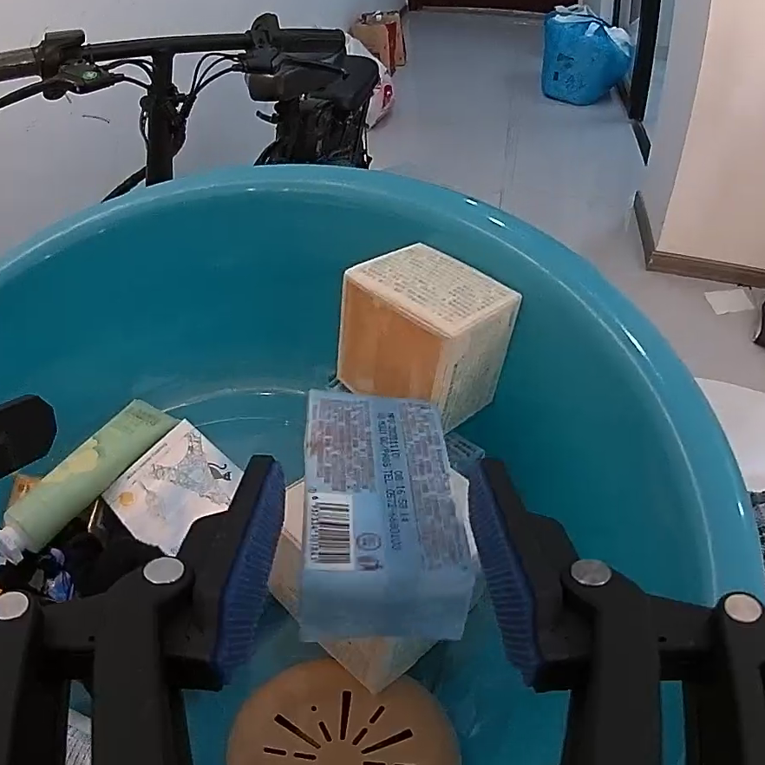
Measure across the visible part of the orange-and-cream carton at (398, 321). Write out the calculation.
Actual size ≈ 6.2 cm
Endpoints: (341, 298), (503, 364)
Apparent size = √((503 − 341)² + (364 − 298)²) = 175 px
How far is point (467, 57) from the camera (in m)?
2.527
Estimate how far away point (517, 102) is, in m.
2.102
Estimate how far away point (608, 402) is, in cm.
15.2
